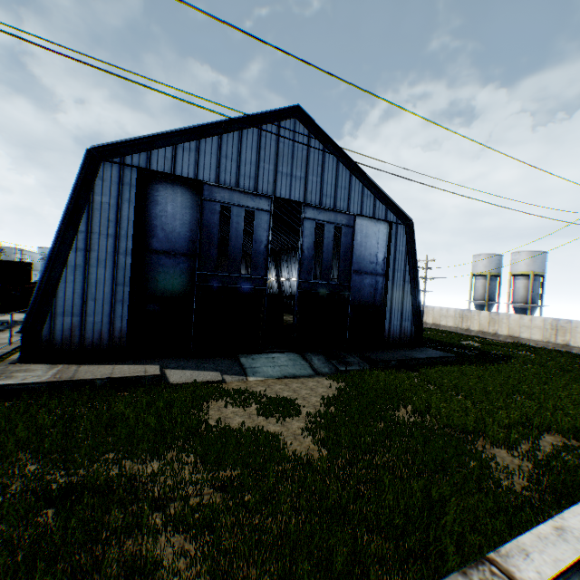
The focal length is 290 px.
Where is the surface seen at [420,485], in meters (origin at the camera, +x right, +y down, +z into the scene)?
(3.37, 5.06, 7.51)

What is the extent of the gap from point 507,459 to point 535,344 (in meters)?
33.4

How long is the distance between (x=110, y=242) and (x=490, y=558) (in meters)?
18.2

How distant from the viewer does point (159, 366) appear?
1534 centimetres

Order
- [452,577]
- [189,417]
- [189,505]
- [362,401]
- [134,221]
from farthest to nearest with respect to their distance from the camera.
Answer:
[134,221]
[362,401]
[189,417]
[189,505]
[452,577]

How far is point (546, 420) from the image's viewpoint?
12.2 meters

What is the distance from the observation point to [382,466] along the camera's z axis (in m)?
8.23

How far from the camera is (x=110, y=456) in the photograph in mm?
8352

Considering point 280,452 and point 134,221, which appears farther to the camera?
point 134,221

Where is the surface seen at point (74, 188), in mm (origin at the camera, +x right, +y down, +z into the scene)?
(-10814, -5077, 14570)

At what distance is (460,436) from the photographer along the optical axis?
10469 mm

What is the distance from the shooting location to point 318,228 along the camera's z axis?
115 ft

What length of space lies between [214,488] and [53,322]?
12994 millimetres

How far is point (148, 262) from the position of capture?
1689 centimetres

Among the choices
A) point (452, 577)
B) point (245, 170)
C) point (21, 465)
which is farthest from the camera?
point (245, 170)

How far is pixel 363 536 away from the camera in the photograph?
5.84m

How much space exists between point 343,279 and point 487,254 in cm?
3651

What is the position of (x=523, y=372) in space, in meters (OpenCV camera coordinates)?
(16.43, 5.84, 20.42)

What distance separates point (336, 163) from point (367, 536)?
21543mm

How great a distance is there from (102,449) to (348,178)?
2147 cm

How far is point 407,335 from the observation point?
25.6m

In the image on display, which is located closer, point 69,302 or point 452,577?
point 452,577
